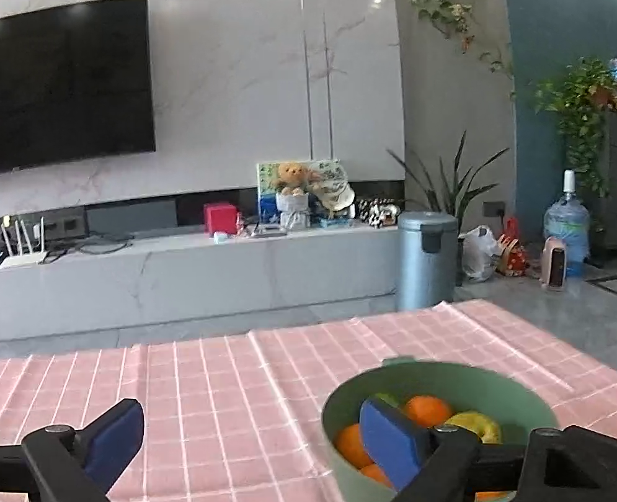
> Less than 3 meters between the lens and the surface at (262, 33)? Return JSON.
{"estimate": true}
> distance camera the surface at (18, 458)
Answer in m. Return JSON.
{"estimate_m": 0.08}
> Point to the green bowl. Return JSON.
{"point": [522, 397]}
